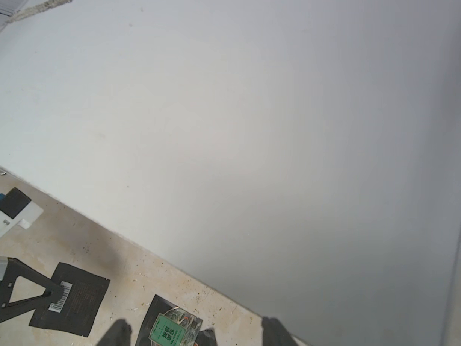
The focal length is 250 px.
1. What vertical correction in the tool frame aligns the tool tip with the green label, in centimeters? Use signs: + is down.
+28.8
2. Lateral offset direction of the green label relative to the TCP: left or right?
left
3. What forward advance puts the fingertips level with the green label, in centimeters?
19.0
